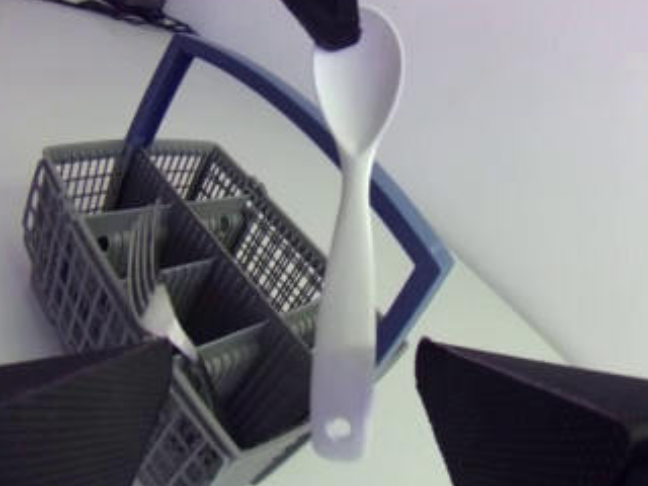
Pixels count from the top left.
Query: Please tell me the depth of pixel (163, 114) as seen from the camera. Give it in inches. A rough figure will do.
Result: approximately 11 inches
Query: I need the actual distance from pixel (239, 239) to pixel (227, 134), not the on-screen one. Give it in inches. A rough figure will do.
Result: approximately 14 inches
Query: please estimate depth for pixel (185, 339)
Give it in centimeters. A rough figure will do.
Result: approximately 20 centimeters
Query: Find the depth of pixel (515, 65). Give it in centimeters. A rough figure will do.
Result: approximately 64 centimeters
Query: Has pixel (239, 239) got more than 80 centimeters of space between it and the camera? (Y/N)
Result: N
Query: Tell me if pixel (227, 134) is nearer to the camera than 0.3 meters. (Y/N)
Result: N
